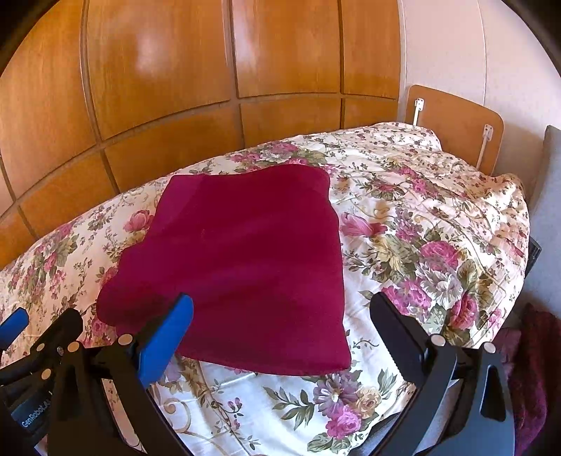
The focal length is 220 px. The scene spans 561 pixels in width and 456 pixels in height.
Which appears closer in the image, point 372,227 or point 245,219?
point 245,219

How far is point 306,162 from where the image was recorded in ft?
1.537

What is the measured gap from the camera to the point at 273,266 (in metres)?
0.159

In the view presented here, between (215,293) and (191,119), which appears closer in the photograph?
(215,293)

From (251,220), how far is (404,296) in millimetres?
177

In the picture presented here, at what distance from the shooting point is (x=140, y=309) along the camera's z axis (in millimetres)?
124

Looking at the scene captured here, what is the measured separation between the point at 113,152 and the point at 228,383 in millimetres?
581

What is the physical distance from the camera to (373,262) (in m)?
0.238

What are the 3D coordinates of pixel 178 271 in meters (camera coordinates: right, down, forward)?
(-0.073, 0.024, 0.148)

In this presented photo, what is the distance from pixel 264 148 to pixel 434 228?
43.1 centimetres

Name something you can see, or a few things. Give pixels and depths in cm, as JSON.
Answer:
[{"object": "crimson garment", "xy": [238, 274], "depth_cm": 15.1}]

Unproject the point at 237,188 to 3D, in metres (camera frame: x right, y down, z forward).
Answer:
(-0.049, -0.057, 0.248)

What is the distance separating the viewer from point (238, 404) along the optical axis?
0.137 metres

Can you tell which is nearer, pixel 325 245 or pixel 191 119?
pixel 325 245

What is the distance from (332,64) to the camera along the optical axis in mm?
553

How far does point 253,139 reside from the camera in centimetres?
60.9

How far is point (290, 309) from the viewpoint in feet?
0.455

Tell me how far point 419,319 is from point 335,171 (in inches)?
13.35
